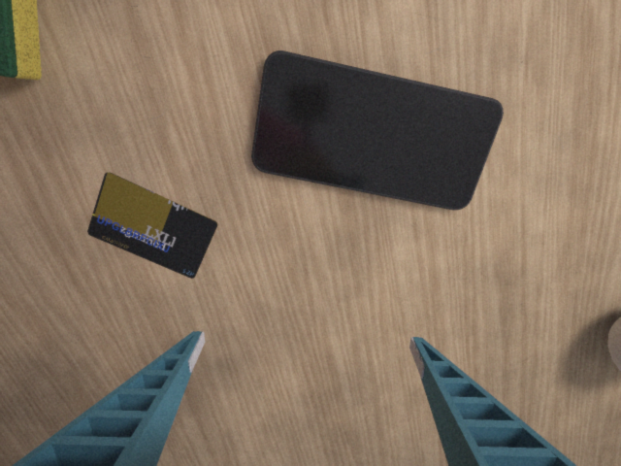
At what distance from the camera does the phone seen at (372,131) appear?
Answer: 0.224 m
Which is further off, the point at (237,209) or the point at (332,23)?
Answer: the point at (237,209)
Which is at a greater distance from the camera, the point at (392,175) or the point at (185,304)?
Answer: the point at (185,304)
